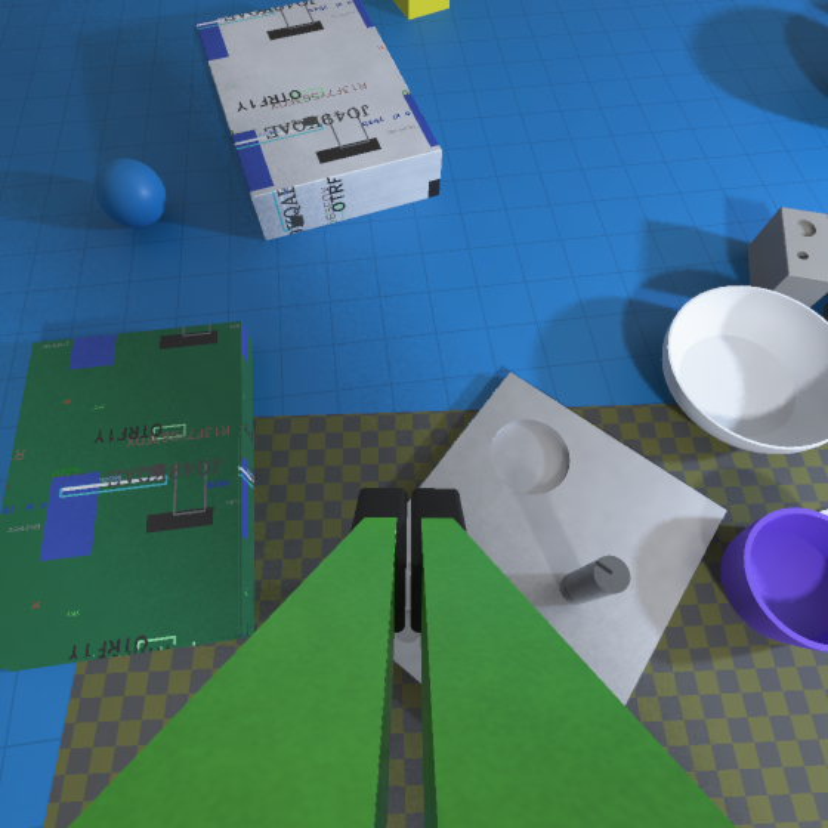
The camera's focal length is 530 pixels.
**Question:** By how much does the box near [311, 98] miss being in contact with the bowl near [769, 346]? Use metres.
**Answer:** 0.200

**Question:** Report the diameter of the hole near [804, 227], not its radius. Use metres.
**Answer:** 0.016

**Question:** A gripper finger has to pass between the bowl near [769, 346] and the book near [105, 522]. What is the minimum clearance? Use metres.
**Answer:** 0.259

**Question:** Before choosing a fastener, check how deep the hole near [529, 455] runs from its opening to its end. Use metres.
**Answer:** 0.006

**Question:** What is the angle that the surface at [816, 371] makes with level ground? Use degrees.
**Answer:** 46

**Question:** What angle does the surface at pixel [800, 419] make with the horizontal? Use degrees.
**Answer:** 33

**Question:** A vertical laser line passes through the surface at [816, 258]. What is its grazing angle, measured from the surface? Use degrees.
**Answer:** 90

